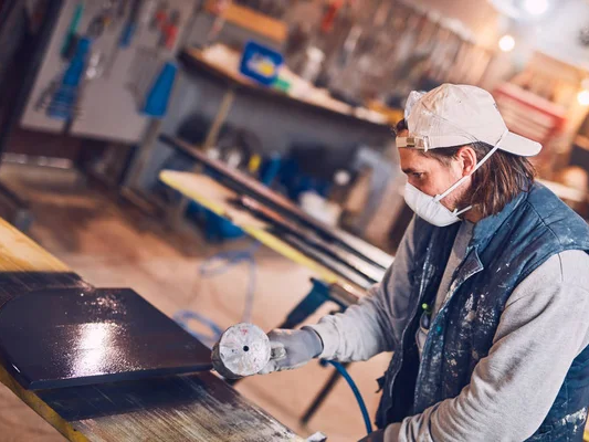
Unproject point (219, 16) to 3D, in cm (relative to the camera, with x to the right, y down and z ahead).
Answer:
(-56, -154, 508)

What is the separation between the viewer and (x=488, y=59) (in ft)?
29.0

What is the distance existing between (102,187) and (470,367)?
3864mm

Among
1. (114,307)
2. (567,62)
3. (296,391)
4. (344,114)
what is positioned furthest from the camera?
(567,62)

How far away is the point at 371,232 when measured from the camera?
21.0 ft

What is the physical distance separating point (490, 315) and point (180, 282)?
278cm

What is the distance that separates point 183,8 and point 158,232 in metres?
1.57

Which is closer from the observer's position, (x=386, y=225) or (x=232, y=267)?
(x=232, y=267)

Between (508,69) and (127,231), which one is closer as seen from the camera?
(127,231)

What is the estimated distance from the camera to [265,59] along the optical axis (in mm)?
4940

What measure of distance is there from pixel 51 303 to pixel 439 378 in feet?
3.14

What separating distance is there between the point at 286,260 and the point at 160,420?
4125 mm

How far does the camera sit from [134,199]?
4917 millimetres

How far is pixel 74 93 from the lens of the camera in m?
4.24

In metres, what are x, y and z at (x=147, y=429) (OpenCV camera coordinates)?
(-0.29, 0.42, 1.36)

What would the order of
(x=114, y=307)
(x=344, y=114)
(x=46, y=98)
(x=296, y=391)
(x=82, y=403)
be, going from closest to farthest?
(x=82, y=403) → (x=114, y=307) → (x=296, y=391) → (x=46, y=98) → (x=344, y=114)

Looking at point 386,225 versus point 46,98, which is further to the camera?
point 386,225

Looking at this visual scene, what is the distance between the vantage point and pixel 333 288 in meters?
2.72

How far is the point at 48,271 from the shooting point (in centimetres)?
179

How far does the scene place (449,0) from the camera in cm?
732

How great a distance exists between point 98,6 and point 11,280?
284 centimetres

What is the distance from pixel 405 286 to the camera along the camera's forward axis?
1944 mm

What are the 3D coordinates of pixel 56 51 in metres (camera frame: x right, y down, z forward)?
(-1.39, -1.00, 3.99)
